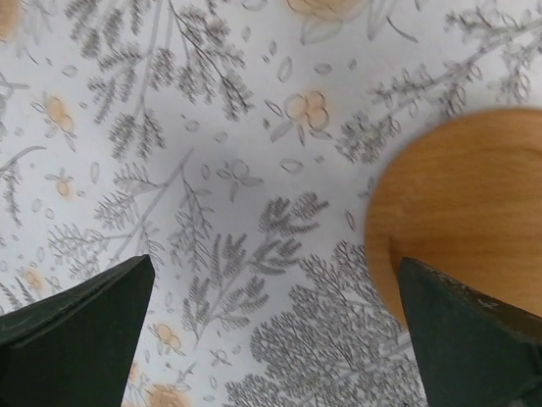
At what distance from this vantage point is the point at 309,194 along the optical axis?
0.552 feet

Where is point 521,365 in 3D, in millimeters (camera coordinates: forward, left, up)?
(72, -44, -29)

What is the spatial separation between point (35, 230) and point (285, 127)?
0.18m

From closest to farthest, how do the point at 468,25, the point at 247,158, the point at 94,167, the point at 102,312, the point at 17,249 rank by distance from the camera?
the point at 102,312
the point at 468,25
the point at 247,158
the point at 94,167
the point at 17,249

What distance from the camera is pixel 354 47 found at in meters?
0.15

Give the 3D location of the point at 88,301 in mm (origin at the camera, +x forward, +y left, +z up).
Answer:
(101, 43, -23)

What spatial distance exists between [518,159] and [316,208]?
0.239 ft

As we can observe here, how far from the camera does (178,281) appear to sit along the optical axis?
21.3cm

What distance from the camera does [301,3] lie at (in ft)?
0.50

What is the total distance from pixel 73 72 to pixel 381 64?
0.15m

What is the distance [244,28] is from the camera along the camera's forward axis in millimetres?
164

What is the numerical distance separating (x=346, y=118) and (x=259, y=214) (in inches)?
2.19

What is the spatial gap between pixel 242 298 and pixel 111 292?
0.09 metres

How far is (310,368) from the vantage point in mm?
189

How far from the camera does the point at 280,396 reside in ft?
0.66

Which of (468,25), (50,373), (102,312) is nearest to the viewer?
(50,373)

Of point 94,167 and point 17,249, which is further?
point 17,249

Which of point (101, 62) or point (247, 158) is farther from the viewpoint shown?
point (101, 62)

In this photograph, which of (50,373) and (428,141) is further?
(428,141)

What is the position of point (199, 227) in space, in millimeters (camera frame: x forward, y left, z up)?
(198, 33, -11)

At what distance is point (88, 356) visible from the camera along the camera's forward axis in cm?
10.0

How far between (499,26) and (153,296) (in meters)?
0.19

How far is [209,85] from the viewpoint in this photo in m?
0.18
